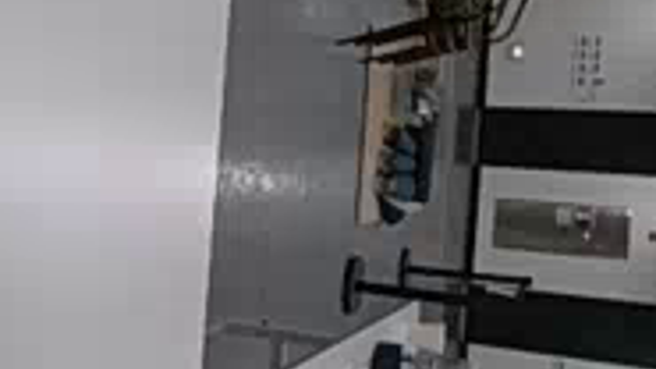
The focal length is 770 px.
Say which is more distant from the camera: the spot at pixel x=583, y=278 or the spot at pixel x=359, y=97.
spot at pixel x=583, y=278

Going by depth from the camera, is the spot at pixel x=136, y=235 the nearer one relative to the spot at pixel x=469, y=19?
yes

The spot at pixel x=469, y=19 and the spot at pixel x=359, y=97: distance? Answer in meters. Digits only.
1.01

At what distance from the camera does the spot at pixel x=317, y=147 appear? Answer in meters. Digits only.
3.78

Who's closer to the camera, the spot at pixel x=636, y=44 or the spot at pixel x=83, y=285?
spot at pixel x=83, y=285

